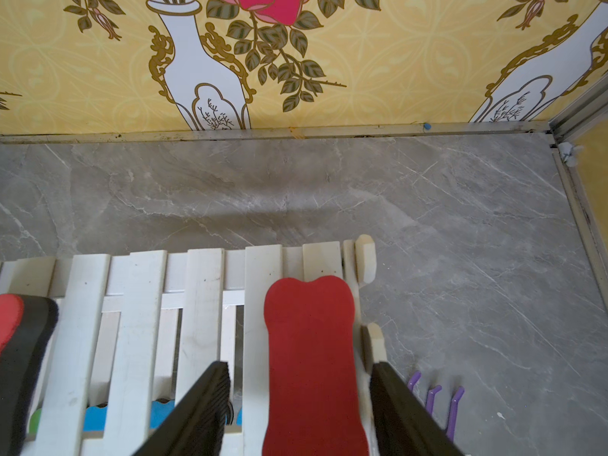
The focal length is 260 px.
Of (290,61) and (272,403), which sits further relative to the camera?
(290,61)

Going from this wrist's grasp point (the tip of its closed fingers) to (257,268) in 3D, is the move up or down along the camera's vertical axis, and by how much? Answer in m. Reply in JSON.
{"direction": "up", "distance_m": 0.031}

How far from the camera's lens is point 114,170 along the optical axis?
0.471 metres

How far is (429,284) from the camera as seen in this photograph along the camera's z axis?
41.1 centimetres

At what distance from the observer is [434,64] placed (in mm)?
407

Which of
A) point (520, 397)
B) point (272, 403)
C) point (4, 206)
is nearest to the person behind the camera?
point (272, 403)

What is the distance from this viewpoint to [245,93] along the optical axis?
0.444 meters

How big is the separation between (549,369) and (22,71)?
89.5cm

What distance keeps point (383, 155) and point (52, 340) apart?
0.489 meters

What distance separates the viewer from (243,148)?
1.604ft

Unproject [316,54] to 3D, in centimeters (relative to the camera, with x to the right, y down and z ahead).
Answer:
(1.8, -24.2, 38.6)

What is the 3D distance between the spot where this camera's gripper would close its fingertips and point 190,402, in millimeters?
38

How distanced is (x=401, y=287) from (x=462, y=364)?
0.127 m

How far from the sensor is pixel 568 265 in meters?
0.421

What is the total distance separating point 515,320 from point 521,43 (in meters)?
0.378

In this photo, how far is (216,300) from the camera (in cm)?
13.1

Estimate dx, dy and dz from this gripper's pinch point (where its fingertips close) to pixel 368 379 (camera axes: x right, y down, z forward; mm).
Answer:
(30, 9, 15)

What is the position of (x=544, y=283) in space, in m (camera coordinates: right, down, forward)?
(0.375, 0.081, 0.413)

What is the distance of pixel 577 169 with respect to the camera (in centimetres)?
51.7

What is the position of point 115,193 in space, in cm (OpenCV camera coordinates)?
(-34.6, -5.9, 45.7)

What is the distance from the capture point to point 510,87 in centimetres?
45.3

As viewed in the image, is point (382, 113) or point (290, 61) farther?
point (382, 113)

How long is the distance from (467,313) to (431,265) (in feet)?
0.263

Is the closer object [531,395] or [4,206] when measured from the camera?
[531,395]

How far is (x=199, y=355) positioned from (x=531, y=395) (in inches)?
18.37

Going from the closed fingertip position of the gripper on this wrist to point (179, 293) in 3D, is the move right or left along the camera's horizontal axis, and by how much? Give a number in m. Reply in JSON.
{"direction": "left", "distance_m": 0.064}

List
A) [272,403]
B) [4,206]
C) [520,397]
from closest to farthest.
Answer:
1. [272,403]
2. [520,397]
3. [4,206]
